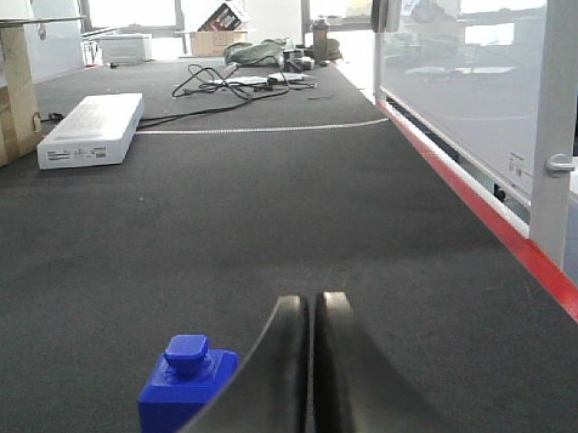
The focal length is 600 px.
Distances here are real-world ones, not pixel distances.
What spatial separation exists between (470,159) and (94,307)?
614 millimetres

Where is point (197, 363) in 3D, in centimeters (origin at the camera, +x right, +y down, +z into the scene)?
(-4.8, 7.7, 32.4)

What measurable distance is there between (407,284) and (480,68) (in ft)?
1.434

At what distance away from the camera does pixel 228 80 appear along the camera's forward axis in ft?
7.091

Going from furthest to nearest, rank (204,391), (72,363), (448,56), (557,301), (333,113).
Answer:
(333,113)
(448,56)
(557,301)
(72,363)
(204,391)

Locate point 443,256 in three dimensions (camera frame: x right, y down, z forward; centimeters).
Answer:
(16.4, 4.2, 63.4)

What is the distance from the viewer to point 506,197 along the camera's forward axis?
0.784 m

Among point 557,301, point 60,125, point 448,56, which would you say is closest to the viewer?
point 557,301

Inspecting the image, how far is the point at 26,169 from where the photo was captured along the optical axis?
3.494 ft

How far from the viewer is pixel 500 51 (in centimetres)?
77.0

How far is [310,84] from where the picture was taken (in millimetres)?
2017

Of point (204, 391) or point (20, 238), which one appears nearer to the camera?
point (204, 391)

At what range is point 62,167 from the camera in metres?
1.053

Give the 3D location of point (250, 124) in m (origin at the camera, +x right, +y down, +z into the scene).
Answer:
(-0.088, -0.212, 1.371)

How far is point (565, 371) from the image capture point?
433mm

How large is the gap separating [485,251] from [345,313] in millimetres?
564

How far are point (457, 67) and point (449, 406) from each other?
71.2cm

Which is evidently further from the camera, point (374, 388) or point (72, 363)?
point (72, 363)

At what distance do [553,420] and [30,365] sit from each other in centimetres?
37.9

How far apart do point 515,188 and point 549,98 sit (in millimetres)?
158

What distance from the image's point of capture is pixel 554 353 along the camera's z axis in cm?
45.5

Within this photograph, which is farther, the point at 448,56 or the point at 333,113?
the point at 333,113

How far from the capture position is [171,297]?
0.576 m
